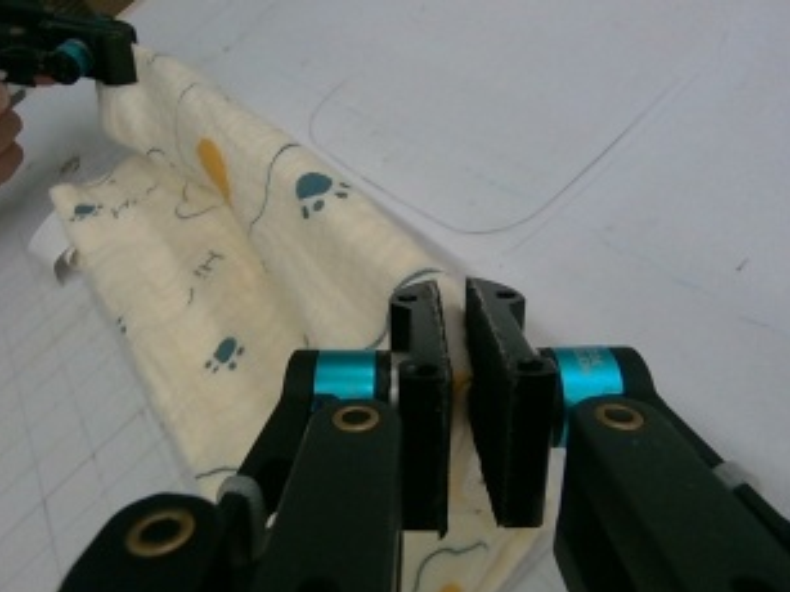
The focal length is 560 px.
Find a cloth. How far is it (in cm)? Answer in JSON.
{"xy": [243, 261], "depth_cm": 22.8}
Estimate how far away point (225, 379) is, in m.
0.197
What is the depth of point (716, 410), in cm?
13.3
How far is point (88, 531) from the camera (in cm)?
19.0
